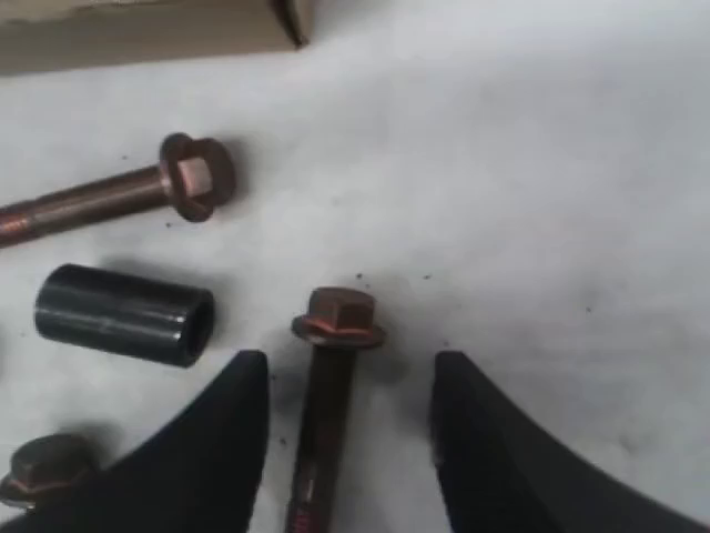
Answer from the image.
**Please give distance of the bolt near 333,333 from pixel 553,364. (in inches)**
1.9 inches

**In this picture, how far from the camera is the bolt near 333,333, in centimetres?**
11.0 centimetres

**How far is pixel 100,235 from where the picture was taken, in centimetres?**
13.1 centimetres

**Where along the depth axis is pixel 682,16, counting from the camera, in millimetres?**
115 millimetres

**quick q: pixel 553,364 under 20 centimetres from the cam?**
Yes

